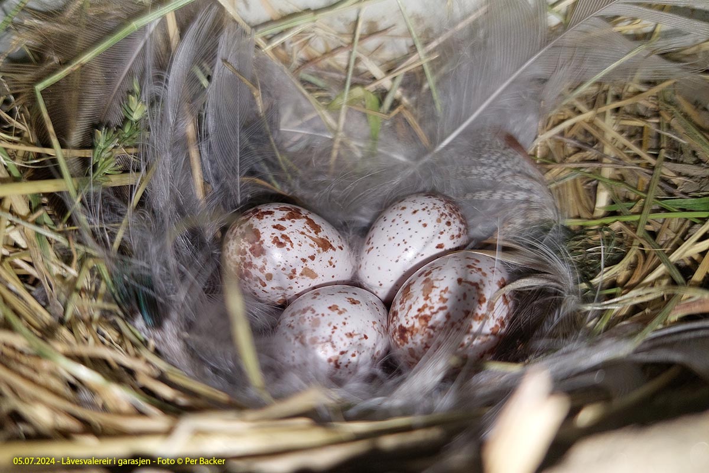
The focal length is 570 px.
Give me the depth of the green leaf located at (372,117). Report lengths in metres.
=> 0.090
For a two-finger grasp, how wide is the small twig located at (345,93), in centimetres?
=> 0.1
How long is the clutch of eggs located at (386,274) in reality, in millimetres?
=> 39
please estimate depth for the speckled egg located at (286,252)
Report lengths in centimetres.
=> 7.8
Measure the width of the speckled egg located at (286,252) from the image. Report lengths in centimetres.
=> 1.4
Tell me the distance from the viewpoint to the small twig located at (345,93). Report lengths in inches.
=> 3.5
